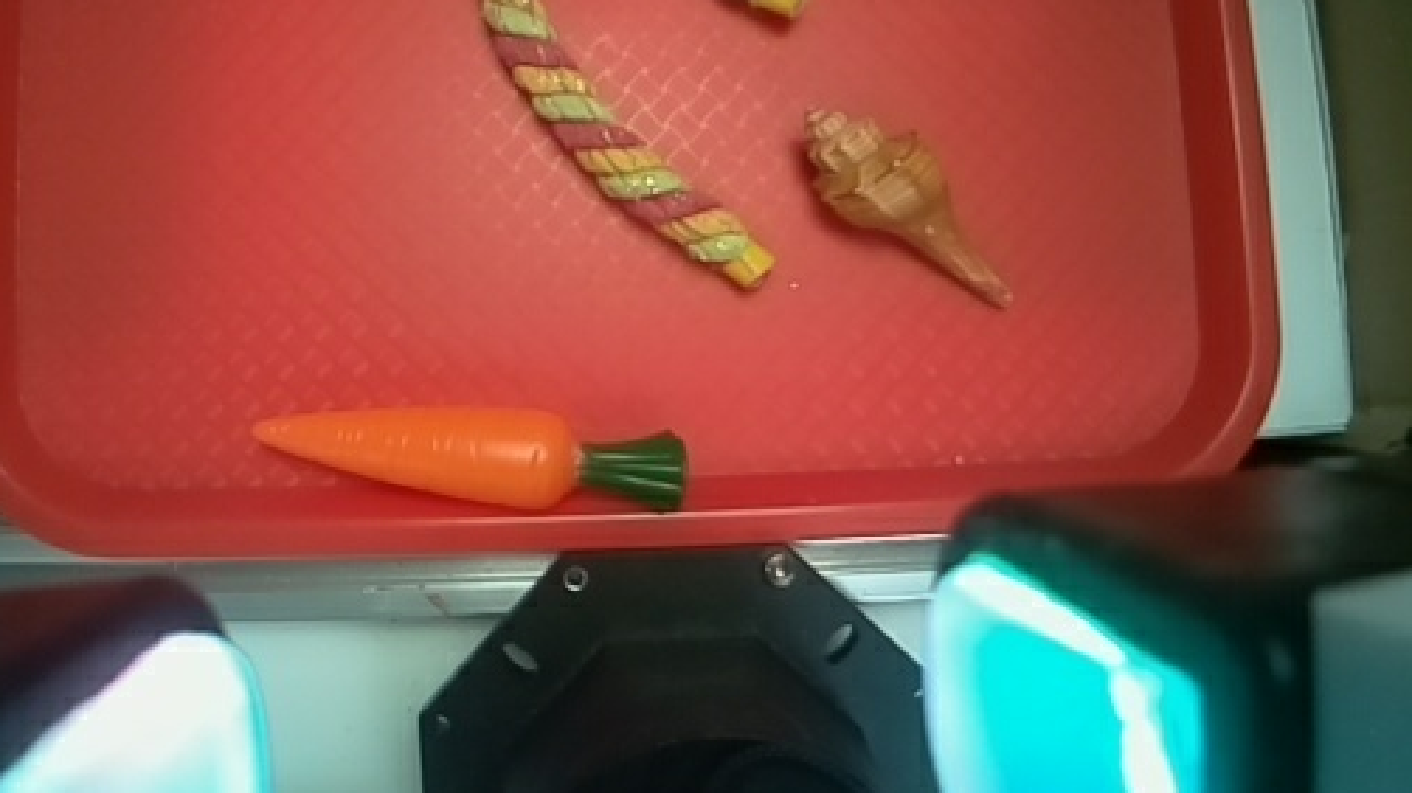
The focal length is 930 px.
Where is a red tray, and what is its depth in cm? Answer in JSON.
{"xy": [35, 37], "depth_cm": 28.9}
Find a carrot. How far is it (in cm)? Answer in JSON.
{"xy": [468, 456], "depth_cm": 26.4}
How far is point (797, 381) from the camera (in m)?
0.29
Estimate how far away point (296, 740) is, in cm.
28.1
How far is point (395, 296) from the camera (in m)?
0.29
